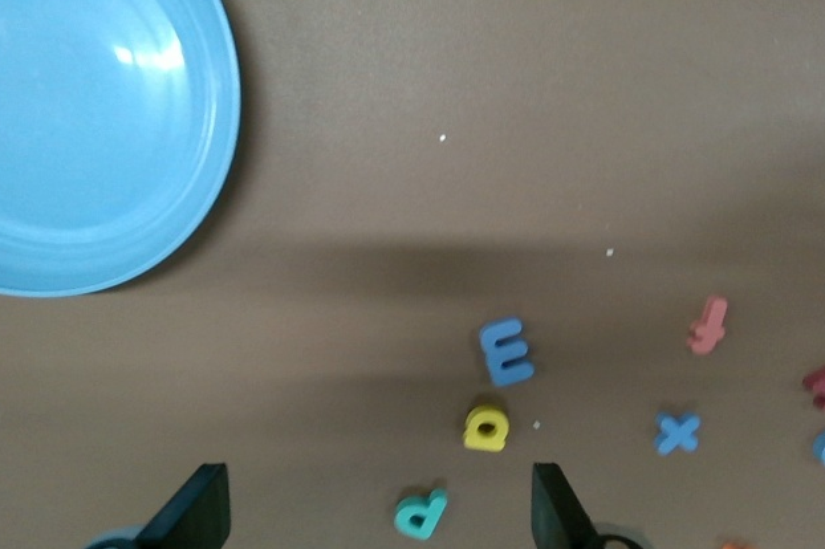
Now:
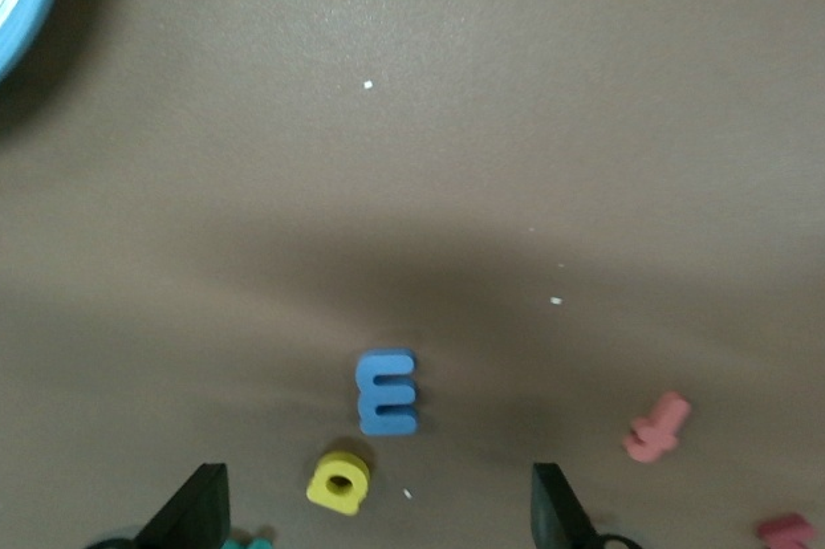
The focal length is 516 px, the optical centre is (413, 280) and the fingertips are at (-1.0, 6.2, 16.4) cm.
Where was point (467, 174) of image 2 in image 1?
[525, 180]
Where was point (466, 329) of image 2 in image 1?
[551, 291]
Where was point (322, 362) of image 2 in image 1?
[454, 340]
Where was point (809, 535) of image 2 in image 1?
out of view
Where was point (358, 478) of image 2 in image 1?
[500, 421]
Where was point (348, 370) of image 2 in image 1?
[474, 341]
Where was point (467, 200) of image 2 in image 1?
[530, 199]
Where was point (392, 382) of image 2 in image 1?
[508, 342]
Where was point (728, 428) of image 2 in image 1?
[761, 311]
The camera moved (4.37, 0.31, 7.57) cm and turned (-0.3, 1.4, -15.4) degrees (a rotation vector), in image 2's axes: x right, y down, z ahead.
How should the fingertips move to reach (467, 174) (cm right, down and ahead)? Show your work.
Match in image 1: (525, 180)
Lens distortion: small
Without the rotation = (525, 180) rotated by (0.3, -1.4, 15.4) degrees = (535, 209)
Parallax in x = 535 − 467 = 68 px
Pixels from centre = 535 − 413 = 122 px
Depth = (focal length × move right − pixels from centre × move ahead) ÷ parallax = (516 × 4.37 − 122 × 7.57) ÷ 68 = (2254.92 − 923.54) ÷ 68 = 1331.38 ÷ 68 = 19.6 cm
Right of the camera = (x − centre x) × depth ÷ focal length = (467 − 413) × 19.6 ÷ 516 = 2.1 cm
Down from the camera = (y − centre y) × depth ÷ focal length = (174 − 280) × 19.6 ÷ 516 = -4.0 cm
Offset = (right, down, depth) − fingertips = (2.1, -4.0, 19.6) − (-1.0, 6.2, 16.4) = (3.1, -10.2, 3.2) cm
Is that point where the fingertips would close? no
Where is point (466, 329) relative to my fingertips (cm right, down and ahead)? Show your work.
Match in image 1: (551, 291)
Lens distortion: small
Without the rotation = (551, 291) rotated by (0.3, -1.4, 15.4) degrees = (530, 323)
Parallax in x = 530 − 466 = 64 px
Pixels from centre = 530 − 413 = 117 px
Depth = (focal length × move right − pixels from centre × move ahead) ÷ parallax = (516 × 4.37 − 117 × 7.57) ÷ 64 = (2254.92 − 885.69) ÷ 64 = 1369.23 ÷ 64 = 21.4 cm
Right of the camera = (x − centre x) × depth ÷ focal length = (466 − 413) × 21.4 ÷ 516 = 2.2 cm
Down from the camera = (y − centre y) × depth ÷ focal length = (329 − 280) × 21.4 ÷ 516 = 2.0 cm
Offset = (right, down, depth) − fingertips = (2.2, 2.0, 21.4) − (-1.0, 6.2, 16.4) = (3.2, -4.2, 5.0) cm
Is that point where the fingertips would close? no
